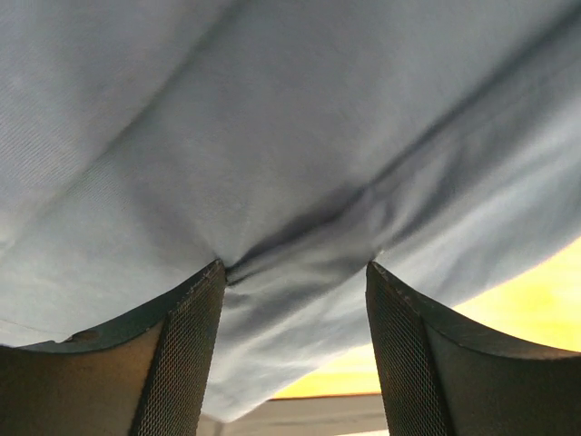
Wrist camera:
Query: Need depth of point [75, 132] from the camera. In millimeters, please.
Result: 96 mm.
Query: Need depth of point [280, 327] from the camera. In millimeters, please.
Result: 177 mm.
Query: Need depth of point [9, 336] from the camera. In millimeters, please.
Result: 154 mm.
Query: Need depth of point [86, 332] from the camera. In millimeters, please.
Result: 75 mm.
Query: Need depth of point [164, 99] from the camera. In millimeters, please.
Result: 96 mm.
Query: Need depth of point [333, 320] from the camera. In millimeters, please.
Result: 185 mm.
